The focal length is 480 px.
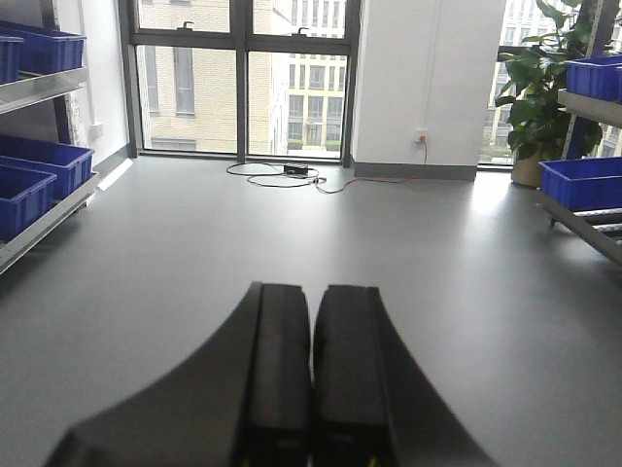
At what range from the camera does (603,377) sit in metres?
1.475

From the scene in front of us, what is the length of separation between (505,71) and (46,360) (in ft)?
10.682

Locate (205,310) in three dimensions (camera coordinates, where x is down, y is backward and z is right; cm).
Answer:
(35.5, -173.4, -34.4)

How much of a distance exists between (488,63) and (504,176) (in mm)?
843

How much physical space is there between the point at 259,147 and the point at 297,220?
1262mm

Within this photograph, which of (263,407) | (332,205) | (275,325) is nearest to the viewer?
(263,407)

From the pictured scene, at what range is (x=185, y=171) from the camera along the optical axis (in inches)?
132.52

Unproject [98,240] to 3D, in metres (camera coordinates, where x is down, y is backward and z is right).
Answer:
(0.133, -2.264, -0.949)

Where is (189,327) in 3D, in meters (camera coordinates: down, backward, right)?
(0.391, -1.639, -0.381)

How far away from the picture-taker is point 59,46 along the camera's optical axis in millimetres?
2160

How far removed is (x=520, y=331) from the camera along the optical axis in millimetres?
1691

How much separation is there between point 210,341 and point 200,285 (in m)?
1.867

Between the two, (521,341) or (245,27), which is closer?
(521,341)

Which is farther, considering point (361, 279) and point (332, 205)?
point (332, 205)

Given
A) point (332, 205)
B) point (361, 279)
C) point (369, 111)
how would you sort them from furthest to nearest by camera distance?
point (369, 111) > point (332, 205) > point (361, 279)

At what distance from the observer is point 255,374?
0.289ft

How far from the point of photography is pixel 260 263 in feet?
6.909

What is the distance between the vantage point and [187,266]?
205.9 centimetres

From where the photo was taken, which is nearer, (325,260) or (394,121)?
(325,260)

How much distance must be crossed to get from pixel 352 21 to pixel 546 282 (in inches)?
85.83

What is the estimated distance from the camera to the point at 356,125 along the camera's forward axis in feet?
11.053

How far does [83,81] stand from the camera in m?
2.431

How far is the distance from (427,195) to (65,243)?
6.860 ft
